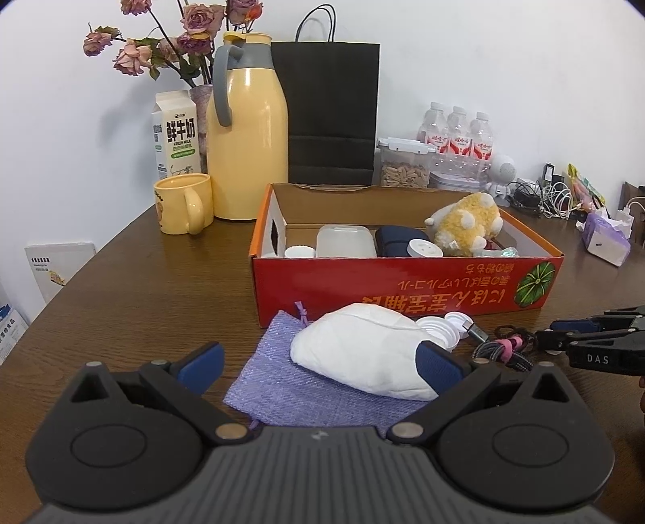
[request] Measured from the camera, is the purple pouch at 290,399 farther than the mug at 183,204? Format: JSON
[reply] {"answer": false}
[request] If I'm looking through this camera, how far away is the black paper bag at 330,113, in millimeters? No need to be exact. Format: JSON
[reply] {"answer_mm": 526}
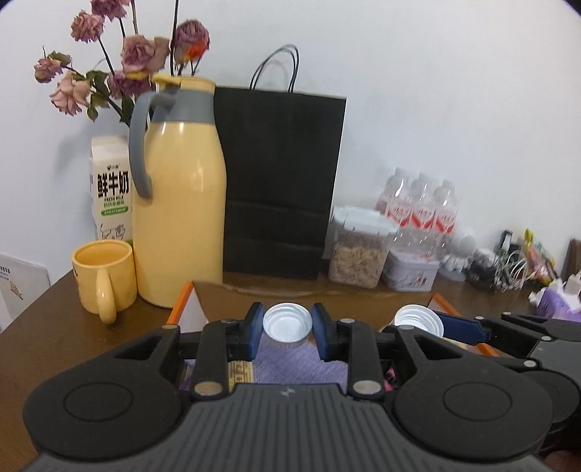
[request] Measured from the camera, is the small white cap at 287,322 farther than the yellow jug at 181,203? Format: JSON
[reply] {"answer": false}
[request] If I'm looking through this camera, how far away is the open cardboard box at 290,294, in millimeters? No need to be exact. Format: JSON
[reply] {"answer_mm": 315}
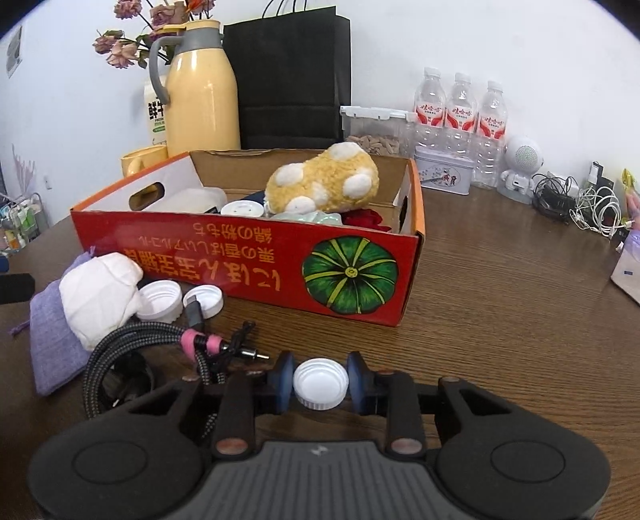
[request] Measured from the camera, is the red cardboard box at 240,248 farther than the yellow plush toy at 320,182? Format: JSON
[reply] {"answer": false}
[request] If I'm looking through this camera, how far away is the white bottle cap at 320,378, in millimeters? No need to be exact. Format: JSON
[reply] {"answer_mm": 123}
